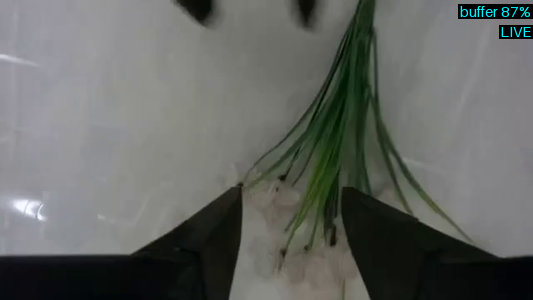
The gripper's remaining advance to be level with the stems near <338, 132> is 8 cm.
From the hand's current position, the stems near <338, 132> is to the right.
